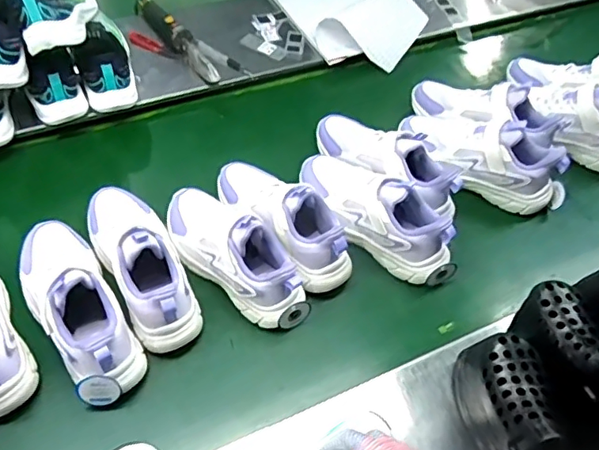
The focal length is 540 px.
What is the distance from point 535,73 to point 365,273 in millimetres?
545

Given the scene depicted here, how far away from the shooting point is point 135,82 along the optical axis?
0.886m

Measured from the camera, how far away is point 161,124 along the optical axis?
0.902 metres

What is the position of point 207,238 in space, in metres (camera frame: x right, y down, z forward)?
(-0.122, 0.018, 0.718)

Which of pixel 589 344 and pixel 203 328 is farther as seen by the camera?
pixel 203 328

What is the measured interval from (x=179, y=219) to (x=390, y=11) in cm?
62.0

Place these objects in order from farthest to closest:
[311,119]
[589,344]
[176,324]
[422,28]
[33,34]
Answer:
[422,28]
[311,119]
[33,34]
[176,324]
[589,344]

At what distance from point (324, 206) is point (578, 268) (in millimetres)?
426

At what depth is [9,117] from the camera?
81.2 cm

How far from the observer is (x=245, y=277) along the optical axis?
67.4cm

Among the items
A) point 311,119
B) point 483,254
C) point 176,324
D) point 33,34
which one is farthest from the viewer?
point 311,119

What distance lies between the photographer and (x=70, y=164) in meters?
0.886

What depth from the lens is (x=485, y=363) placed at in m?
0.553

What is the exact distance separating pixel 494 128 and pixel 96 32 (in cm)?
63.0

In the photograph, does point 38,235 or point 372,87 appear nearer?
point 38,235

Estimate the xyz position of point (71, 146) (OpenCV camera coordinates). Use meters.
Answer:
(-0.373, -0.128, 0.884)

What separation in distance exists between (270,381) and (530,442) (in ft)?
1.004

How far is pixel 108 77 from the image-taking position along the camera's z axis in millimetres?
829

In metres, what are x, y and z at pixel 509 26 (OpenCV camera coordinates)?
(0.463, -0.438, 1.210)

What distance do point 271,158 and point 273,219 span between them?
236 millimetres

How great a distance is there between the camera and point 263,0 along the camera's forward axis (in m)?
1.116

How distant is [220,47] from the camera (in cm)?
101.5

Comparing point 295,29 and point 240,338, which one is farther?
point 295,29
